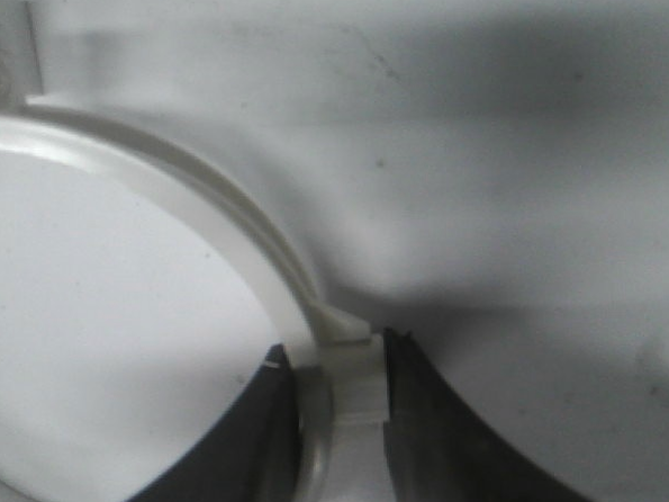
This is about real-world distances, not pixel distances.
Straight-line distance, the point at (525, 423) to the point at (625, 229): 4.8 cm.
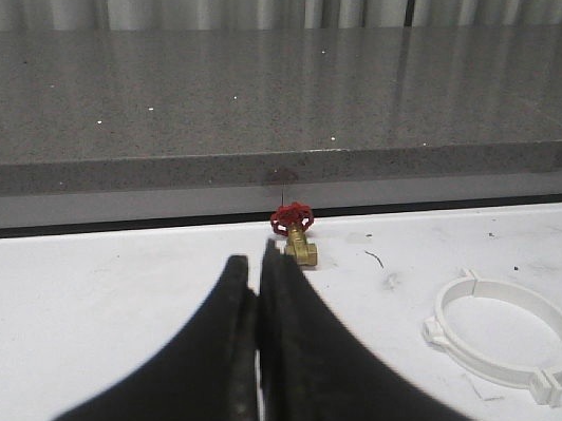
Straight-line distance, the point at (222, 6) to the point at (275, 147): 64.4 cm.
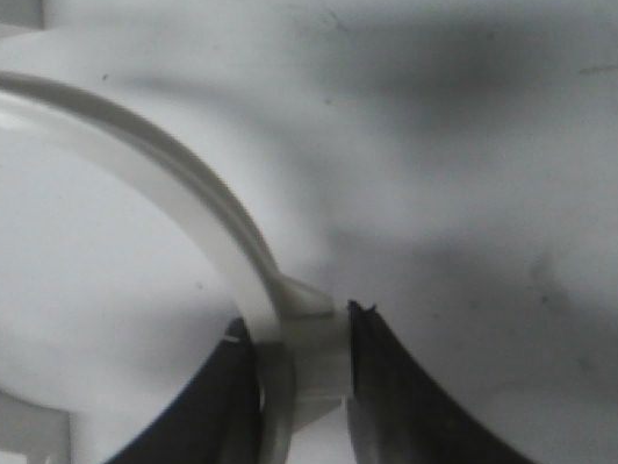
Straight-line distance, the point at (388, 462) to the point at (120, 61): 12.6 cm.
